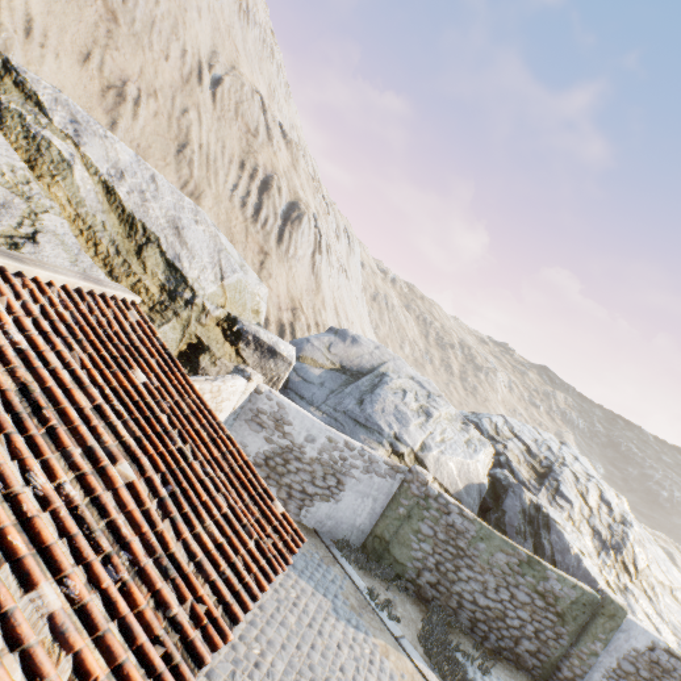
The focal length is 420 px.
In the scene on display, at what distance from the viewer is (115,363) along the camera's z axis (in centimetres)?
491

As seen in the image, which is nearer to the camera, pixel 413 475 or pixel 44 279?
pixel 44 279

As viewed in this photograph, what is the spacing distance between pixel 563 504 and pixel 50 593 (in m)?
20.1

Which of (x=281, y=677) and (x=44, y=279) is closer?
(x=44, y=279)

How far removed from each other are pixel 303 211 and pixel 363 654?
38.8 meters

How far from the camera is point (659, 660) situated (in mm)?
10392

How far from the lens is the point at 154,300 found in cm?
1203

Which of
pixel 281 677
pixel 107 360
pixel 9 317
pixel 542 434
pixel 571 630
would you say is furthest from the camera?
pixel 542 434

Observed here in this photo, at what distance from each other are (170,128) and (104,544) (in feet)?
126

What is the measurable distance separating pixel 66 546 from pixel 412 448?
12.0m

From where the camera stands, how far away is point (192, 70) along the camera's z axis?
4114 centimetres

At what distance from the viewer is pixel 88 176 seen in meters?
11.8

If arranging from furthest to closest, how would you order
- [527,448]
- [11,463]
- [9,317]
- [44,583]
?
[527,448]
[9,317]
[11,463]
[44,583]

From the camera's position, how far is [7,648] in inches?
90.1

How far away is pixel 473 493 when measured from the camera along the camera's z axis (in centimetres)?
1511

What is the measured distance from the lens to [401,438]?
14.0 meters

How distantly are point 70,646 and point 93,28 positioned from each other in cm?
4240

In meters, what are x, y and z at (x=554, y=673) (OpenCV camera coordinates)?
(6.00, 9.35, 10.85)

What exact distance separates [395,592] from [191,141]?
118 ft

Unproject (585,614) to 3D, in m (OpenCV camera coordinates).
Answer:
(6.88, 7.68, 10.89)

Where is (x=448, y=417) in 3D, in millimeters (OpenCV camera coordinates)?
(4654, 3310, 17460)

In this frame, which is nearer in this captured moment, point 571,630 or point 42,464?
point 42,464

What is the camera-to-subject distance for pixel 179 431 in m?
4.91
